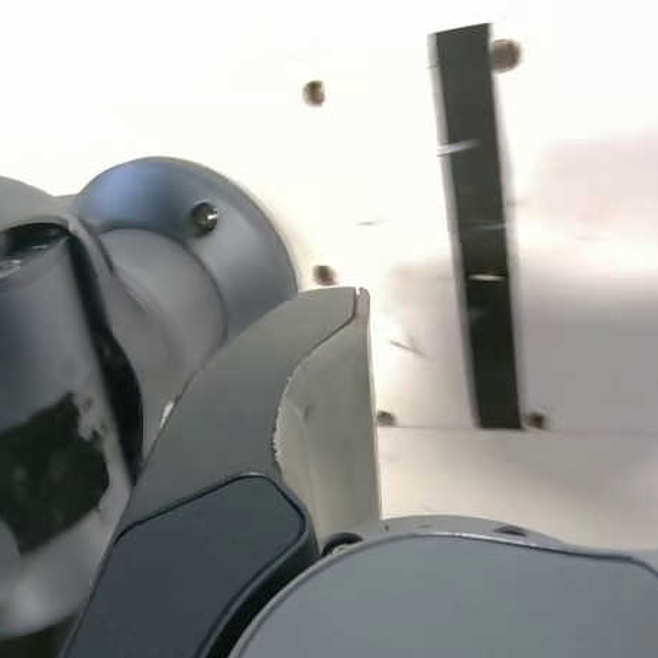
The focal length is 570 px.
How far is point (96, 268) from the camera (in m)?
0.16
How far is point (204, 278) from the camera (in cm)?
21.0
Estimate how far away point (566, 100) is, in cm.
17.1
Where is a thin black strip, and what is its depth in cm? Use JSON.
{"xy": [469, 136], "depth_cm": 18.4}
